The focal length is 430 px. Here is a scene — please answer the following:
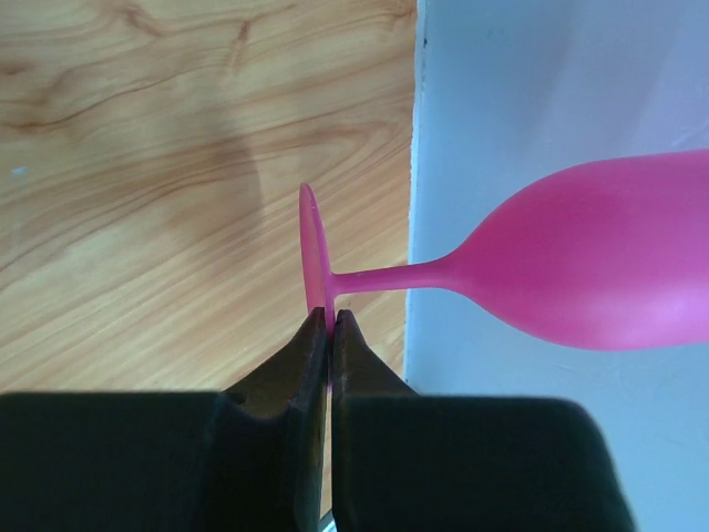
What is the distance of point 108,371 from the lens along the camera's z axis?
182 millimetres

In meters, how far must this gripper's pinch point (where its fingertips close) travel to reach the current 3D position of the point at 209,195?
0.078

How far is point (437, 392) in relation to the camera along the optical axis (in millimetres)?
513

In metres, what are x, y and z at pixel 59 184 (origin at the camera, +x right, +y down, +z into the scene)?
(-0.095, -0.026, 0.139)

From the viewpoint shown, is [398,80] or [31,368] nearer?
[31,368]

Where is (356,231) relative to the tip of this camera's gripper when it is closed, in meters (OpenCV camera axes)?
(0.009, -0.039, 0.113)

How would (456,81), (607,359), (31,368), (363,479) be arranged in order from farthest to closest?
(607,359), (456,81), (31,368), (363,479)

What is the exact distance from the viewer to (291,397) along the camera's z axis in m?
0.075

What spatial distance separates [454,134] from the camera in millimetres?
309

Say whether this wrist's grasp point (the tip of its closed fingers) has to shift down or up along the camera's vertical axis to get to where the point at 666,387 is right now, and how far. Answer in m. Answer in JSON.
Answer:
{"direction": "down", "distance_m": 0.066}

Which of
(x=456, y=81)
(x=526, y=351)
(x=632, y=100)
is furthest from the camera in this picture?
(x=526, y=351)

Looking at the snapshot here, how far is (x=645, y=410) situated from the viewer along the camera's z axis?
1.039 feet

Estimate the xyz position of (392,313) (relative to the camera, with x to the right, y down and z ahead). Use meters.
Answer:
(0.033, 0.040, 0.345)

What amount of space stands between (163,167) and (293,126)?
0.061 meters

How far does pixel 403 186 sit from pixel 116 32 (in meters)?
0.182

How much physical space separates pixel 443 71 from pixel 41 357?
0.271m

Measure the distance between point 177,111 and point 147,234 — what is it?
48 mm

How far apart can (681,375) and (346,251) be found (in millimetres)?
237

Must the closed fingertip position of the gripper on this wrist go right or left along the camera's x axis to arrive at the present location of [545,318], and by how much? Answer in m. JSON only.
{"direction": "right", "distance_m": 0.075}

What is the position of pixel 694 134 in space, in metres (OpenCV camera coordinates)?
(0.172, -0.064, 0.213)

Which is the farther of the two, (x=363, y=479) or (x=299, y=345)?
(x=299, y=345)

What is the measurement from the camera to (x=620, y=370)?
314mm

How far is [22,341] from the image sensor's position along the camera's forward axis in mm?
152

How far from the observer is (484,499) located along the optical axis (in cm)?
2.9

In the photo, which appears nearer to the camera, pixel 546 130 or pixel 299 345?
pixel 299 345

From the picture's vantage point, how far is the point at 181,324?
199 millimetres

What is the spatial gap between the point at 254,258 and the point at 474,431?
19.0cm
